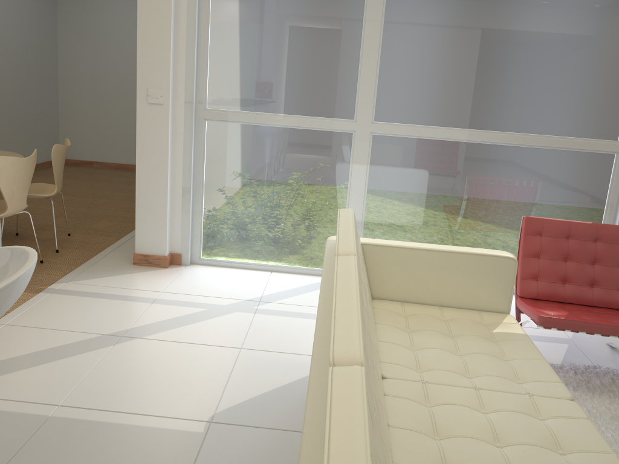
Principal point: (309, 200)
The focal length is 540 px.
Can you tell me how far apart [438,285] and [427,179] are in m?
1.57

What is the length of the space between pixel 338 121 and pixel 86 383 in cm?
249

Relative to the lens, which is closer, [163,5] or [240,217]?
[163,5]

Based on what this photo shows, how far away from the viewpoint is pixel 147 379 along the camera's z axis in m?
2.69

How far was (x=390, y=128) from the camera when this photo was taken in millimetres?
4093

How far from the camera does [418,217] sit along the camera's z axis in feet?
13.9

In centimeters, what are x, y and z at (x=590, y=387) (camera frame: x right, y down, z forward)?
(154, 102, 293)

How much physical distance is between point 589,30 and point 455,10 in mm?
971

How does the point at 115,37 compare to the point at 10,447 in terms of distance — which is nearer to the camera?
the point at 10,447

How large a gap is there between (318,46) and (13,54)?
16.8 ft

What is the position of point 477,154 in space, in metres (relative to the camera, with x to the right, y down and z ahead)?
(1.29, -0.35, 4.10)

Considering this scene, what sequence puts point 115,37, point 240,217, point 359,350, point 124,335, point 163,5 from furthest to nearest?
point 115,37
point 240,217
point 163,5
point 124,335
point 359,350

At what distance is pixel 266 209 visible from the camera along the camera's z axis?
430 centimetres

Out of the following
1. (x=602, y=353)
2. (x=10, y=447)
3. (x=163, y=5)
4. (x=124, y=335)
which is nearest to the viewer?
(x=10, y=447)

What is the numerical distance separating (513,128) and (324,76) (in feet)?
4.87

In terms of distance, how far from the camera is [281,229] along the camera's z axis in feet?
14.2

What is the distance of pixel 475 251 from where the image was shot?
272cm

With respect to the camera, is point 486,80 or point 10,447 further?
point 486,80

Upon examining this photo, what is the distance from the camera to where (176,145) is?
4173 millimetres

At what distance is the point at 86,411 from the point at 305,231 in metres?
2.25

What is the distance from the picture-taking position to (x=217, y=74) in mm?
4106

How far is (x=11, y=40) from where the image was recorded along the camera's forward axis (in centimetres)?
704

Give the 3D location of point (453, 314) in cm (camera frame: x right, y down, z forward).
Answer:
(72, 57, 268)
